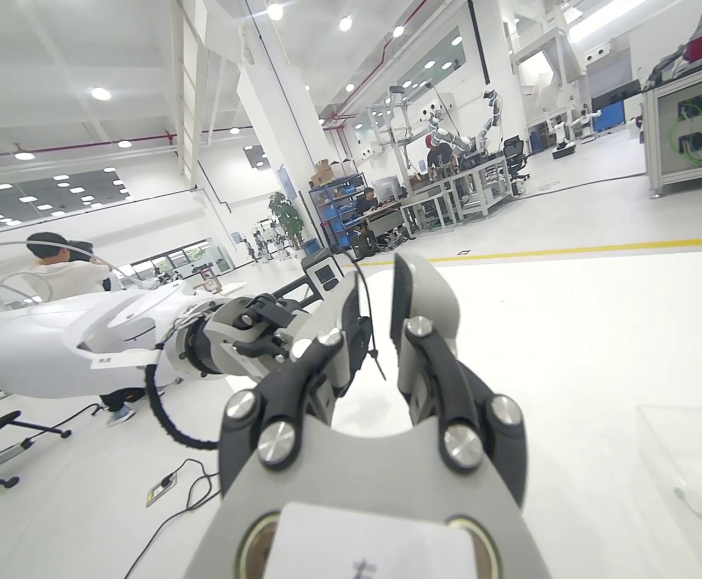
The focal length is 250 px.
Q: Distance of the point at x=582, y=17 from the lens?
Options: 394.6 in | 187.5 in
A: 187.5 in
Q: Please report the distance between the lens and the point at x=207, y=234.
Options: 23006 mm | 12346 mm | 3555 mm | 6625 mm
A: 6625 mm
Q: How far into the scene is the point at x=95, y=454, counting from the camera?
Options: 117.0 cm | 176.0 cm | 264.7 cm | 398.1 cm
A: 176.0 cm
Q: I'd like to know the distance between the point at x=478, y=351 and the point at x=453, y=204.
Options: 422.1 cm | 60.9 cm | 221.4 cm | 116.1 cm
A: 422.1 cm
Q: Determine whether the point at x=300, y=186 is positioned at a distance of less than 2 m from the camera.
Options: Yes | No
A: No
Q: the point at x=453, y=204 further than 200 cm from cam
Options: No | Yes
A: Yes
